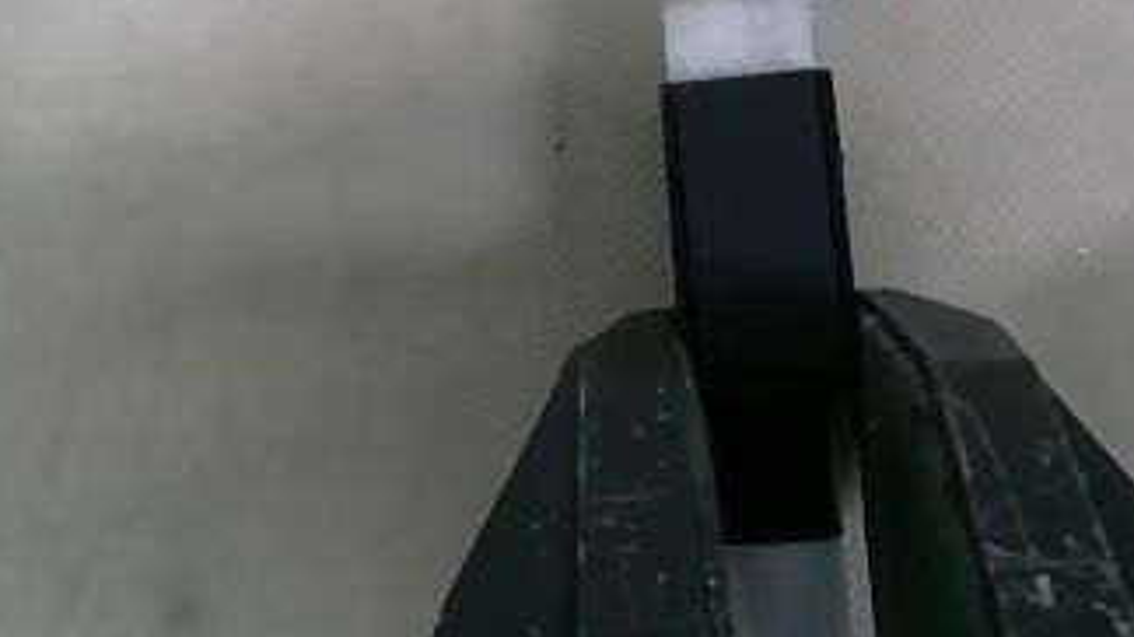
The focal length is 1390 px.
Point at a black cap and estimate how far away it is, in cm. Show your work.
Pixel: (750, 271)
Edge pixels: (747, 74), (786, 541)
Span in the image = sqrt((786 - 747)^2 + (541 - 74)^2) = 469 px
Actual span ≈ 3.2 cm
Distance = focal length * actual span / span in the image = 1390 * 3.2 / 469 = 9.5 cm
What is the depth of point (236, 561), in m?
0.11
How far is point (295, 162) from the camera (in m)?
0.11
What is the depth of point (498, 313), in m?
0.11
